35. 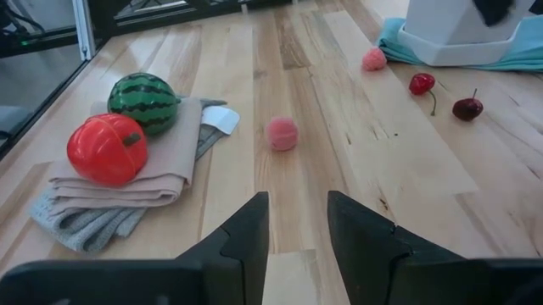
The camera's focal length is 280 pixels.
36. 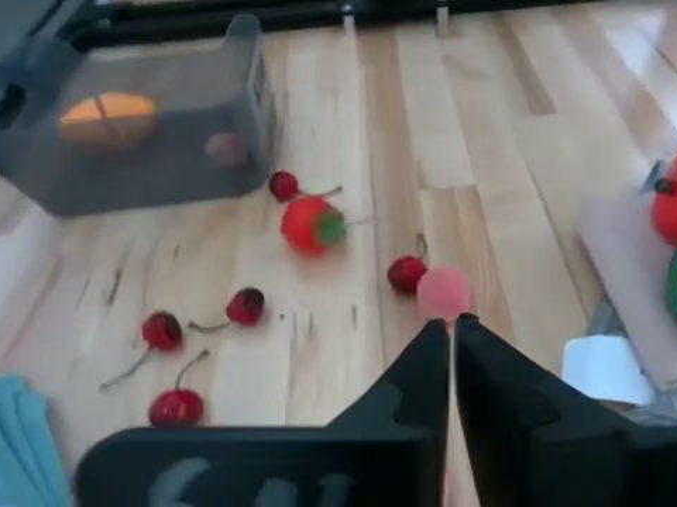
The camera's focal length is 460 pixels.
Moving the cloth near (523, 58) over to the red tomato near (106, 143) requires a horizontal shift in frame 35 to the left.
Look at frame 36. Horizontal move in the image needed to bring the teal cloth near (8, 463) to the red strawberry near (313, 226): right.
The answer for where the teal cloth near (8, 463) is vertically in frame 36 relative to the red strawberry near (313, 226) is down.
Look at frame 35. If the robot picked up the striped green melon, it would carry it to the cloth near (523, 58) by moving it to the right in the frame.
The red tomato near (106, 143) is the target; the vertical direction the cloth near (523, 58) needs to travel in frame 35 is down.
